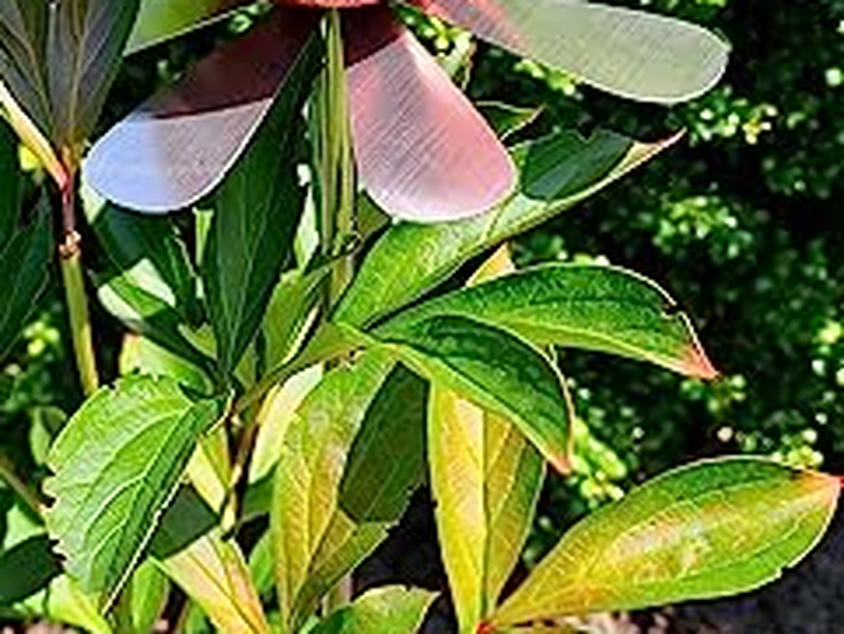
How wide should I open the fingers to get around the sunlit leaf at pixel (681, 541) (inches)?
1.4 inches
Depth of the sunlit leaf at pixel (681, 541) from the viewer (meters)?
0.932 meters
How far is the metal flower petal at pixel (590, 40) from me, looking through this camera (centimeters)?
85.9 centimeters
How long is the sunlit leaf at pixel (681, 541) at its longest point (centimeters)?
10.3 centimeters
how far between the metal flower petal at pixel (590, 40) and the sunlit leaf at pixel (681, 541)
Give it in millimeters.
161 millimeters
